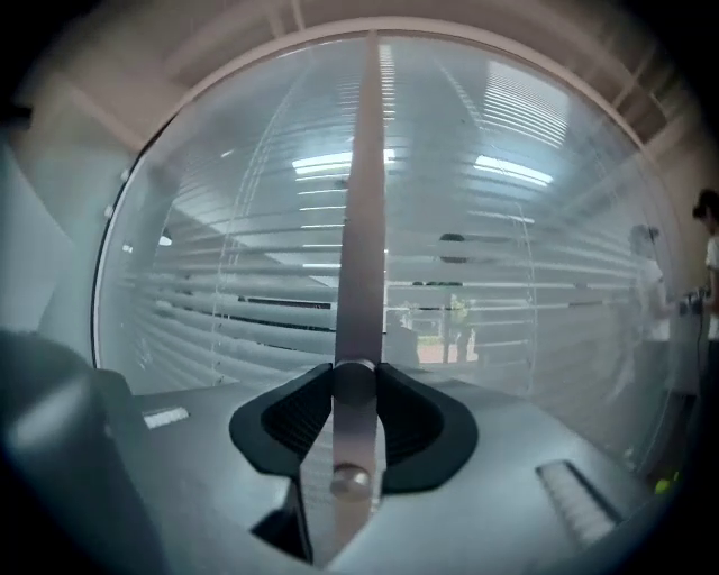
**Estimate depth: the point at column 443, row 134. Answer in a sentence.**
By my estimate, the point at column 443, row 134 is 165 mm from the camera.

